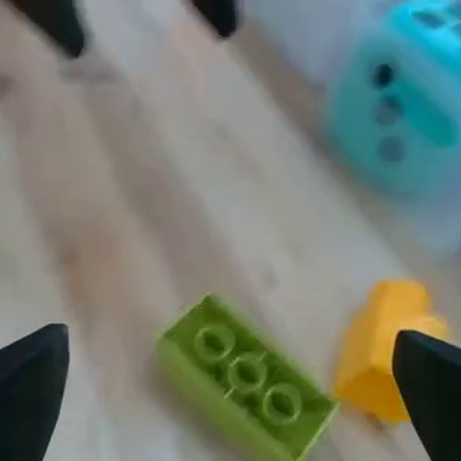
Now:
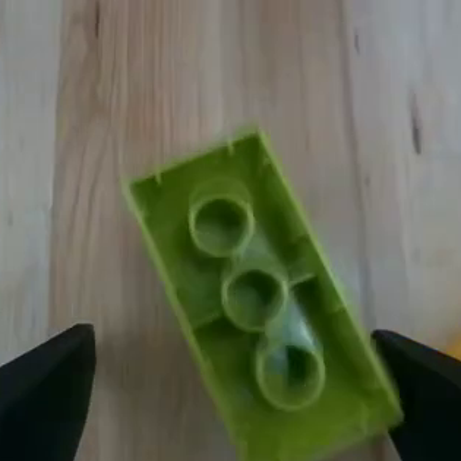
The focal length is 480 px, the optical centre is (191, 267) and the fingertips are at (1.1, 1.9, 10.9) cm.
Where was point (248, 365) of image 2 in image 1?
[254, 410]
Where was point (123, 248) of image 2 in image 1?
[143, 387]
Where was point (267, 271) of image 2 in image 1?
[244, 360]
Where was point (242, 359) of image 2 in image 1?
[250, 409]
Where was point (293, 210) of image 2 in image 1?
[243, 326]
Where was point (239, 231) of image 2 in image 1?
[221, 346]
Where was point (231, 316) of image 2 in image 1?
[236, 389]
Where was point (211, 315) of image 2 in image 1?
[228, 391]
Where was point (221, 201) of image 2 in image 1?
[206, 333]
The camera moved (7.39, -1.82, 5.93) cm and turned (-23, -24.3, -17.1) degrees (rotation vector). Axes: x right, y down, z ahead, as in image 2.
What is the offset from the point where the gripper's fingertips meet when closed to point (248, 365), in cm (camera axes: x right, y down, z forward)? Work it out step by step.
Same point in image 1: (254, 410)
Lens distortion: small
Without the rotation = (254, 410) rotated by (23, 24.3, 17.1) degrees = (456, 265)
Shift in x = 456 - 248 = 208 px
Pixels from centre = 456 - 191 = 265 px
Depth = (focal length × move right - pixels from centre × move ahead) / shift = (480 × 7.39 - 265 × 5.93) / 208 = (3547.2 - 1571.45) / 208 = 1975.75 / 208 = 9.5 cm
Right of the camera = (x - centre x) × depth / focal length = (248 - 191) × 9.5 / 480 = 1.1 cm
Down from the camera = (y - centre y) × depth / focal length = (365 - 267) × 9.5 / 480 = 1.9 cm
From the fingertips = (right, down, depth) - fingertips = (1.1, 1.9, 9.5) - (1.1, 1.9, 10.9) = (0.0, 0.0, -1.4) cm
Between the fingers? yes
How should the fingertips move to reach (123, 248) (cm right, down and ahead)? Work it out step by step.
Same point in image 1: (143, 387)
Lens distortion: small
Without the rotation = (143, 387) rotated by (23, 24.3, 17.1) degrees = (346, 204)
Shift in x = 346 - 123 = 223 px
Pixels from centre = 346 - 191 = 155 px
Depth = (focal length × move right - pixels from centre × move ahead) / shift = (480 × 7.39 - 155 × 5.93) / 223 = (3547.2 - 919.15) / 223 = 2628.05 / 223 = 11.8 cm
Right of the camera = (x - centre x) × depth / focal length = (123 - 191) × 11.8 / 480 = -1.7 cm
Down from the camera = (y - centre y) × depth / focal length = (248 - 267) × 11.8 / 480 = -0.5 cm
From the fingertips = (right, down, depth) - fingertips = (-1.7, -0.5, 11.8) - (1.1, 1.9, 10.9) = (-2.8, -2.4, 0.9) cm
Between the fingers? no
